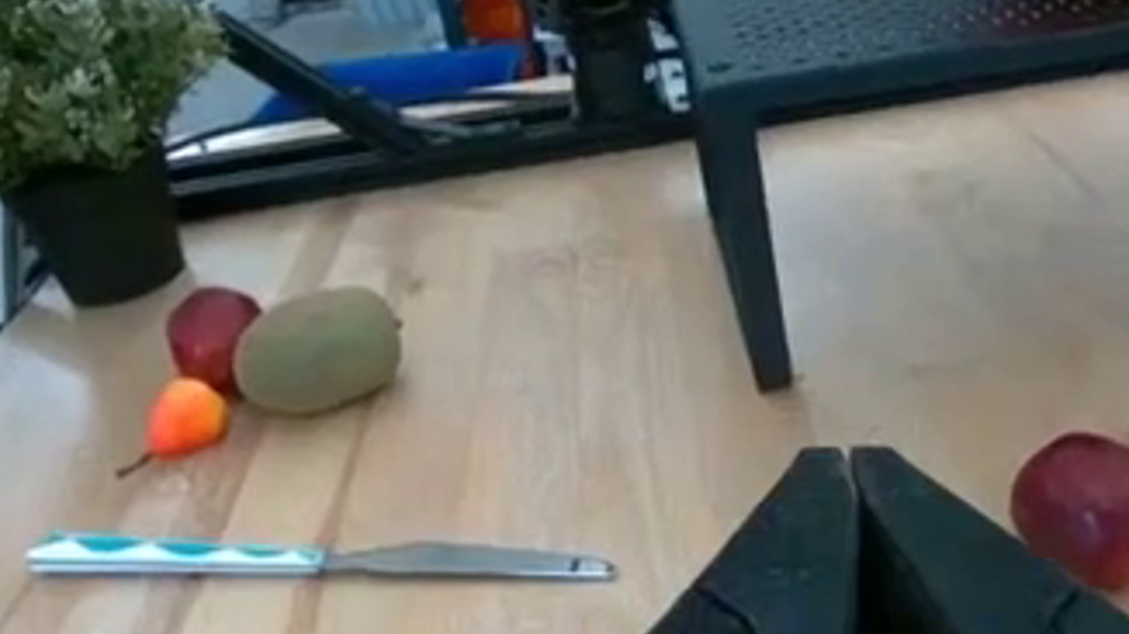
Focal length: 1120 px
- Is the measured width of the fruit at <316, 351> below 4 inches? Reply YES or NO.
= YES
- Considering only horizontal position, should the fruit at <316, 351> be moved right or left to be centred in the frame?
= right
